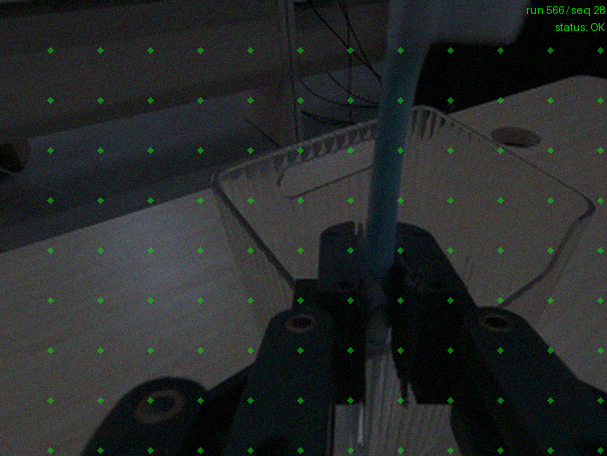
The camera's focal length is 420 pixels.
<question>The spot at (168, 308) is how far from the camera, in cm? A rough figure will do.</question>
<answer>27</answer>
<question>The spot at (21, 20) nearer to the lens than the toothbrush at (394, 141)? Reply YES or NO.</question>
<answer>NO</answer>
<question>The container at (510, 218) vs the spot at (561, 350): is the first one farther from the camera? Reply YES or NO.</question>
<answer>NO</answer>
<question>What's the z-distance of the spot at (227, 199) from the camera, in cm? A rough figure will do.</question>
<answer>14</answer>
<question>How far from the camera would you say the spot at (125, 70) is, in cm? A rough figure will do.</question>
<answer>137</answer>
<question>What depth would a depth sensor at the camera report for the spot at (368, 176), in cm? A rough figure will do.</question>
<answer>19</answer>
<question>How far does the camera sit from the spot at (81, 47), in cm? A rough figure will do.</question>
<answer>128</answer>
